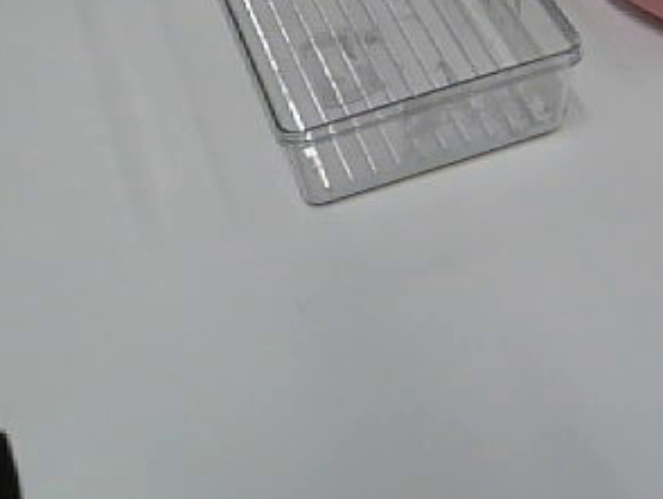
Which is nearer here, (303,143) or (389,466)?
(389,466)

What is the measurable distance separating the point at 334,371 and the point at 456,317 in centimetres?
5.2

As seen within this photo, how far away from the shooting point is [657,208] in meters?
0.46

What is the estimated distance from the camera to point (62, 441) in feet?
1.38

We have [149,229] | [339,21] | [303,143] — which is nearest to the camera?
[303,143]

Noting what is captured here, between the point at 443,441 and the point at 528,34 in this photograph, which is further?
the point at 528,34

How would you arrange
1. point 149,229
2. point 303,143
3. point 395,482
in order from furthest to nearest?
point 149,229
point 303,143
point 395,482

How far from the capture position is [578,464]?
0.39m

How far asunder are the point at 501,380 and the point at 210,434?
4.26 inches

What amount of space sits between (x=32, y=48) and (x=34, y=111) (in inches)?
1.79

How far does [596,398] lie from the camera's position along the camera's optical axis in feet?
1.32

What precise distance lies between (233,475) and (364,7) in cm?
25.8

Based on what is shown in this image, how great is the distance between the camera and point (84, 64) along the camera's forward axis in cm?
55.0

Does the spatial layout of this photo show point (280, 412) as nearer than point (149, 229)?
Yes

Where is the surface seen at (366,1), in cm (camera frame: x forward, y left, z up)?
(55.9, -1.8, 12.5)

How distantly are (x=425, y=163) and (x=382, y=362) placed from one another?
0.10 meters

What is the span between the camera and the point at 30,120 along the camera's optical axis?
52.8cm

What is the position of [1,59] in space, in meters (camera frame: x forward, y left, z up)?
(0.558, 0.160, 0.093)

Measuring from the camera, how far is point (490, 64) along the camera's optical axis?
0.52 metres

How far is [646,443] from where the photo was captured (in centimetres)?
38.9

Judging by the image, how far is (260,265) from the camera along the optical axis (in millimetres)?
460

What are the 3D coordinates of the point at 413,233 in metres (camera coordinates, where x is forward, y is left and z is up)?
(0.461, -0.034, 0.007)

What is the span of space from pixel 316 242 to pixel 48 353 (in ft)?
0.37
